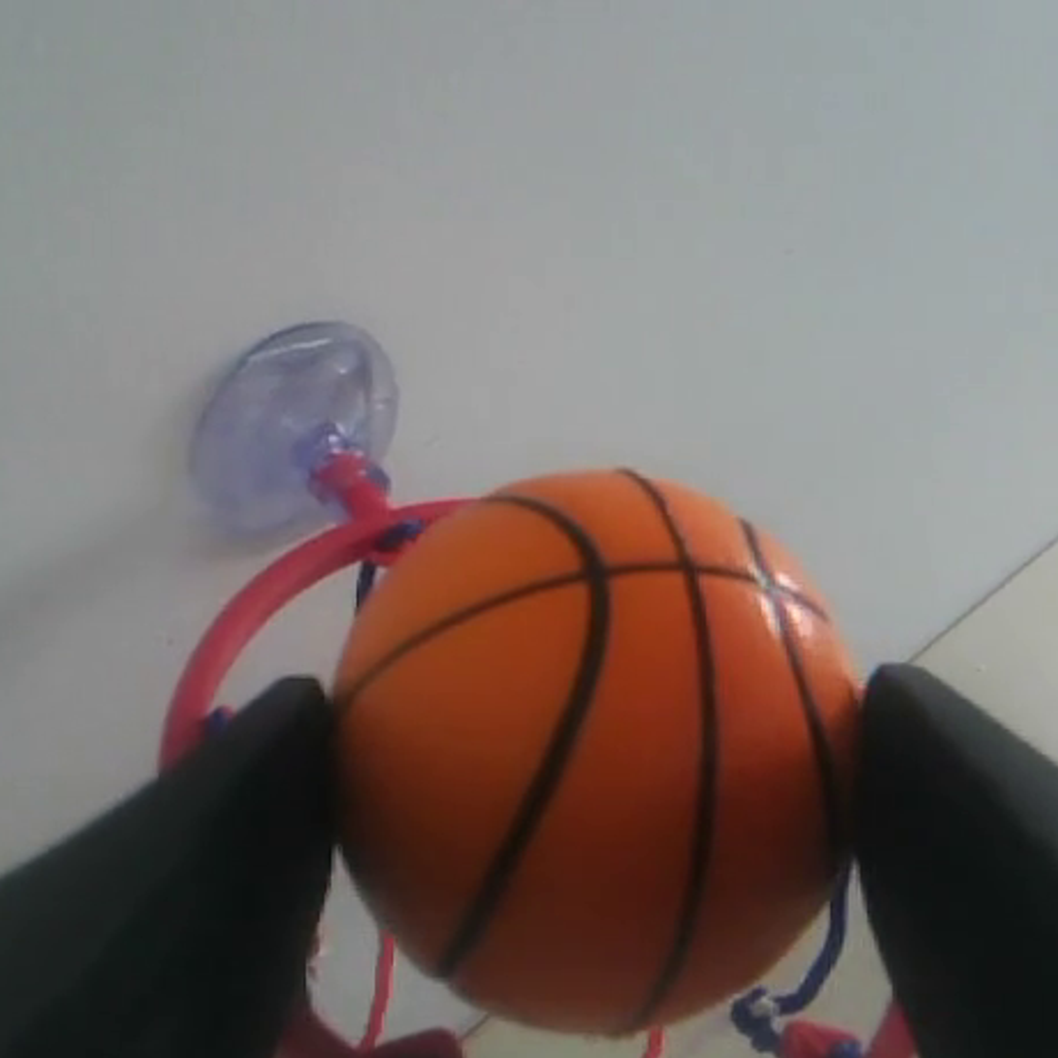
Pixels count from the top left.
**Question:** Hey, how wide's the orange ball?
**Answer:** 5.0 cm.

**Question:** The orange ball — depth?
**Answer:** 10.1 cm.

